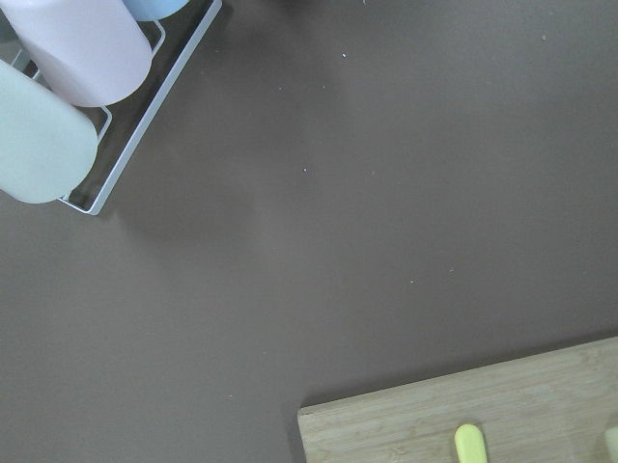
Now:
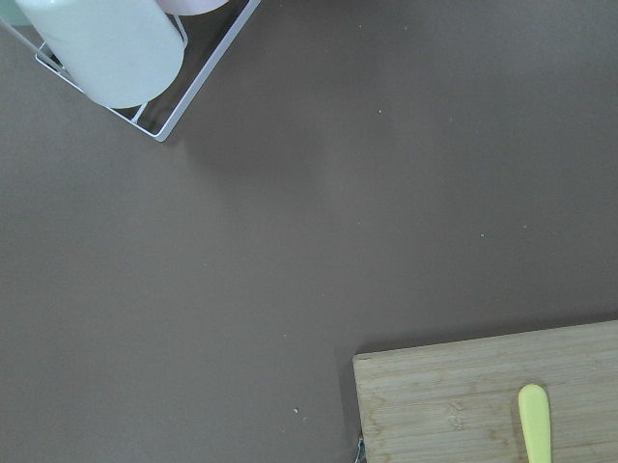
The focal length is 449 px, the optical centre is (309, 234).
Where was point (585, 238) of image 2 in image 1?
[509, 275]
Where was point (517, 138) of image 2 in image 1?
[437, 185]
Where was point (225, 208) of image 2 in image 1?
[163, 276]
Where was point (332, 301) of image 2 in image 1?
[274, 358]
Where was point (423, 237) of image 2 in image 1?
[356, 288]
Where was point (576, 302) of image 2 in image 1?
[505, 337]
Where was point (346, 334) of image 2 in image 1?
[289, 389]
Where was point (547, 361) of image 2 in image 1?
[479, 399]
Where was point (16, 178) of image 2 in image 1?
out of view
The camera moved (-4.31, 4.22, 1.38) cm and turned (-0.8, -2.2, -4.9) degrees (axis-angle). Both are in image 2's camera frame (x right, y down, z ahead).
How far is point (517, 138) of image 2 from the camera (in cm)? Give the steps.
Match in image 1: (437, 185)
Lens distortion: small
Without the rotation = (437, 185) rotated by (0.8, 2.2, 4.9) degrees = (460, 190)
Disparity in x = 460 − 517 = -57 px
Pixels from centre = 460 − 309 = 151 px
Depth = (focal length × move right − pixels from centre × move ahead) / disparity = (449 × (-4.31) − 151 × 1.38) / (-57) = (-1935.19 − 208.38) / (-57) = -2143.57 / (-57) = 37.6 cm
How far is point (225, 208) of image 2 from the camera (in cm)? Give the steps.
Match in image 1: (163, 276)
Lens distortion: small
Without the rotation = (163, 276) rotated by (0.8, 2.2, 4.9) degrees = (179, 258)
Disparity in y = 258 − 208 = 50 px
Pixels from centre = 258 − 234 = 24 px
Depth = (focal length × move down − pixels from centre × move ahead) / disparity = (449 × 4.22 − 24 × 1.38) / 50 = (1894.78 − 33.12) / 50 = 1861.66 / 50 = 37.2 cm
